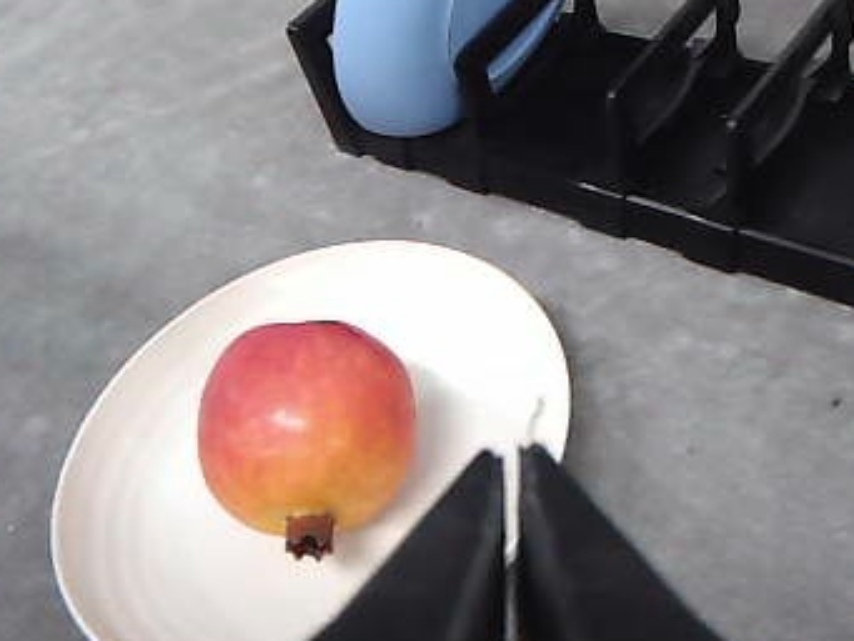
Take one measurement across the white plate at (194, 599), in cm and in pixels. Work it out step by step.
Real size ≈ 20.1 cm
Edge pixels: (71, 607), (511, 280)
Apparent size = sqrt((511 - 71)^2 + (607 - 280)^2) = 548 px
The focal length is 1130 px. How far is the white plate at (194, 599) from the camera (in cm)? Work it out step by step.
Depth = focal length * real size / apparent size = 1130 * 20.1 / 548 = 41.4 cm
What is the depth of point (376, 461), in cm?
39.1
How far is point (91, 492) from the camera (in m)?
0.438
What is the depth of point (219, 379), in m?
0.399
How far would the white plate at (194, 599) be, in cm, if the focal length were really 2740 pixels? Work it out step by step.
Depth = focal length * real size / apparent size = 2740 * 20.1 / 548 = 100.5 cm
